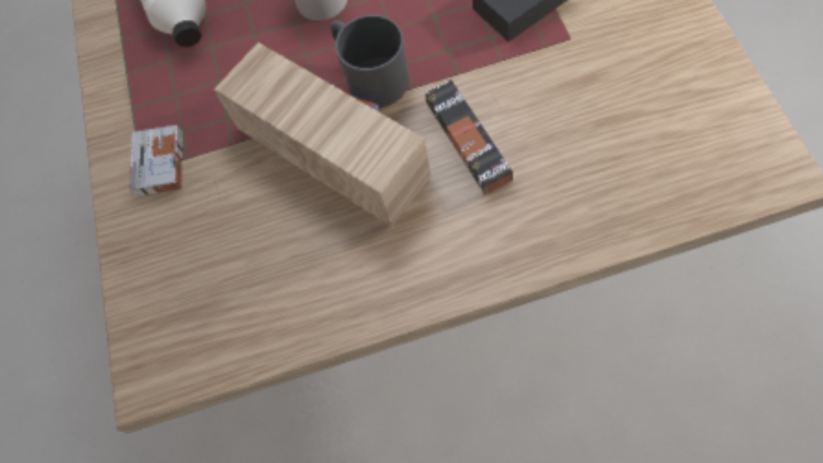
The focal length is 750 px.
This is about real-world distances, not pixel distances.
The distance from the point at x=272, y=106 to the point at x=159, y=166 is 6.0 inches.
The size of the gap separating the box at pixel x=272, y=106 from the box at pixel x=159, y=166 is 2.4 inches.
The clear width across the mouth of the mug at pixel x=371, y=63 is 2.6 inches.
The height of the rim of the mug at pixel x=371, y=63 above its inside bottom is 2.8 inches.
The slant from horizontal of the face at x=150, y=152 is 0°.
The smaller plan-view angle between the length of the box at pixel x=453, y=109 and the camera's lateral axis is 63°.
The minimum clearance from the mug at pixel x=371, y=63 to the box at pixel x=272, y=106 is 1.1 inches.
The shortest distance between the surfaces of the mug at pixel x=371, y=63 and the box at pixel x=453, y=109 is 1.0 inches.
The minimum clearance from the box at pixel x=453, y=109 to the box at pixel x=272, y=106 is 1.5 inches.
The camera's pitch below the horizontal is 66°.
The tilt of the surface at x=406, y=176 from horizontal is 89°.
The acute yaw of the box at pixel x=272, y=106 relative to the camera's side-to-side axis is 36°.
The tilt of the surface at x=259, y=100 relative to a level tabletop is 0°.
